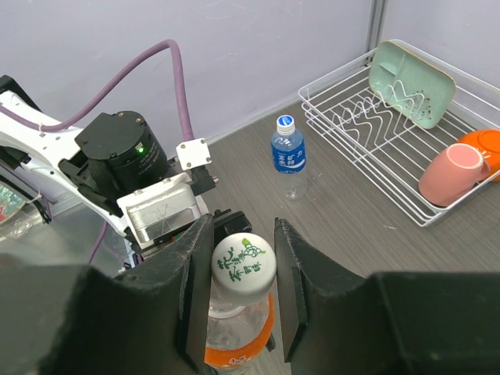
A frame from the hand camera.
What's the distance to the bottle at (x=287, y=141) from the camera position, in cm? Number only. 54.1
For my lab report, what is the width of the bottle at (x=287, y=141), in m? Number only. 0.062
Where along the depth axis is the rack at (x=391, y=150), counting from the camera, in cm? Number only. 68.9
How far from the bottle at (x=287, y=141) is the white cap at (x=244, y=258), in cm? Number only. 43.5
